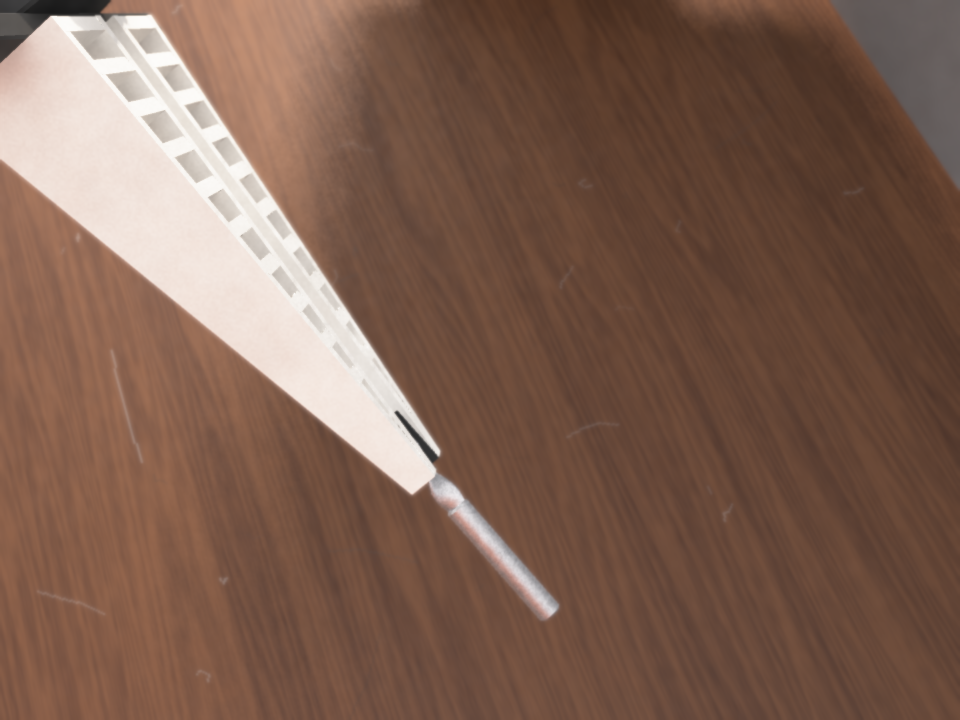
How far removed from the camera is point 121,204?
0.29 m

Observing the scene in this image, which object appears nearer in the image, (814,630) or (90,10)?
(90,10)

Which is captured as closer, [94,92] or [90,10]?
[94,92]

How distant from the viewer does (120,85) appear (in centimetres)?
30.6

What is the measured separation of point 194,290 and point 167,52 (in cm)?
7.0

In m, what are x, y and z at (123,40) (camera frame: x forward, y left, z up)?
(0.317, 0.075, 0.067)

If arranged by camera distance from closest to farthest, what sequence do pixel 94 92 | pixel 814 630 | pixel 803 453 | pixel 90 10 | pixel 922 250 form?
pixel 94 92 < pixel 90 10 < pixel 814 630 < pixel 803 453 < pixel 922 250

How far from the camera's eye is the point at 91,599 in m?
0.52

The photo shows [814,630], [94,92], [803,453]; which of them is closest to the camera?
[94,92]

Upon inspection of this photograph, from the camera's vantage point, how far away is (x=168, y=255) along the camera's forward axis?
29.6 centimetres

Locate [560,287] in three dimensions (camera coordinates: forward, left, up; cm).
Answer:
(58.5, -3.1, 2.8)

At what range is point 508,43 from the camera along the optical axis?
655 millimetres

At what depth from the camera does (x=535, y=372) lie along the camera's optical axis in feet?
1.85

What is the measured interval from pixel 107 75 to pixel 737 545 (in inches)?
12.21

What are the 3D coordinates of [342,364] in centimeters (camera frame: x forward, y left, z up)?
(31.0, 2.8, -0.1)

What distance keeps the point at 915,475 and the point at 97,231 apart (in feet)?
1.13

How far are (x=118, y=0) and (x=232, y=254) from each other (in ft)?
1.36

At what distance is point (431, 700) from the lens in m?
0.49

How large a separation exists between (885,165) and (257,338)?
1.260 feet

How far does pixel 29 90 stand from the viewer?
281 mm

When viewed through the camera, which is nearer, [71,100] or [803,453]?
[71,100]

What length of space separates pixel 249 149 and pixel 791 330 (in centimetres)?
23.1

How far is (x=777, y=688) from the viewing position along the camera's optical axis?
1.630 feet
